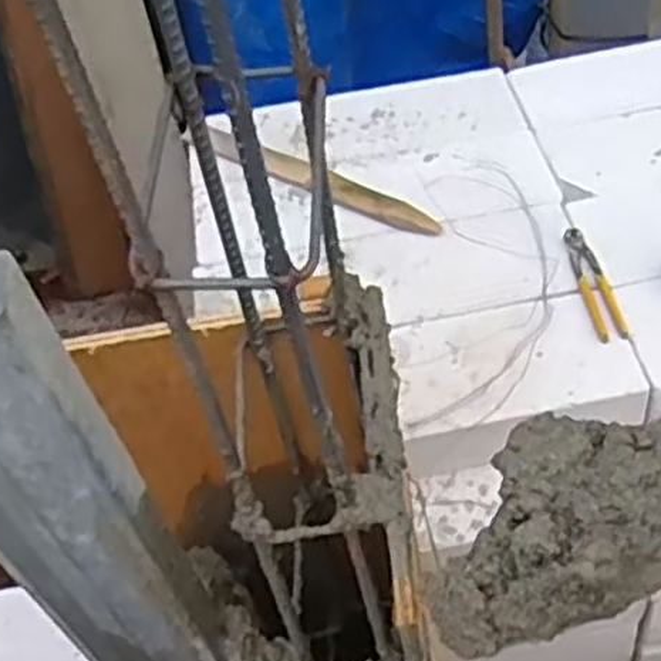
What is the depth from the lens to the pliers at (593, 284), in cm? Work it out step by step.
Edges: (572, 227), (616, 335)
Real size across the view ≈ 17.4 cm
Size in pixels = √((616 - 572)² + (335 - 227)²) = 117 px
Focal length ≈ 920 px
Distance = focal length × real size / size in pixels = 920 × 17.4 / 117 = 136.8 cm
